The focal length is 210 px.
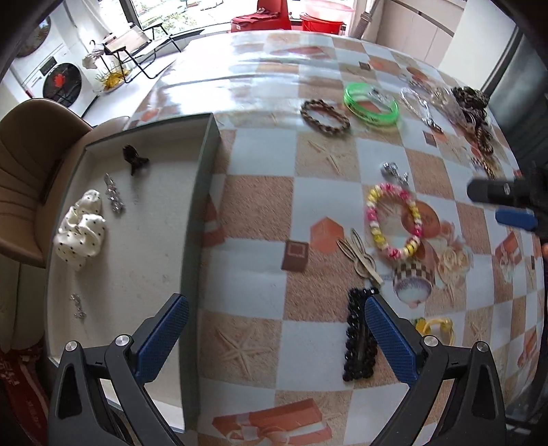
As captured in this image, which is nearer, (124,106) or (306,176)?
(306,176)

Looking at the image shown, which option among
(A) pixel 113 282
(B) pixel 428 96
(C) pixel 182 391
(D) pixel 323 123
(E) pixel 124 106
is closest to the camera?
(C) pixel 182 391

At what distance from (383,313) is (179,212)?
18.4 cm

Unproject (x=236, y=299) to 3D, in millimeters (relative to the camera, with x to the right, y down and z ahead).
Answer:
(-31, 62, 162)

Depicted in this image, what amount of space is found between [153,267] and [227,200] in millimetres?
95

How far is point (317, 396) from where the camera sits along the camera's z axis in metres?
0.129

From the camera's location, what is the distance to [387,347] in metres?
0.074

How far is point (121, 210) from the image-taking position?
0.190 m

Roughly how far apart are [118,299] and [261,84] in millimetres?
320

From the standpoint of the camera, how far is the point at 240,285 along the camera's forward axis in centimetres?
16.6

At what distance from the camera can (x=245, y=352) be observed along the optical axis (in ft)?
0.481

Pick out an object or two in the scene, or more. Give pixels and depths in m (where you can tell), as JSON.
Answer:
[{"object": "dotted white scrunchie", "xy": [81, 227]}, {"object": "tablecloth", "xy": [260, 191], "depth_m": 0.195}]

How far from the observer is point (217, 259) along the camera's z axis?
0.175 metres

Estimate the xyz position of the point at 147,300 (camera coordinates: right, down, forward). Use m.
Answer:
(-0.115, 0.069, 0.158)

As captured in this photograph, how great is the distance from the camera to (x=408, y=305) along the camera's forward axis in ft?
0.497

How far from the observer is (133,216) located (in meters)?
0.187

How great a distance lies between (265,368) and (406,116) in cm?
34.7

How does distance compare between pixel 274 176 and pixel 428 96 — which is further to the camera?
pixel 428 96
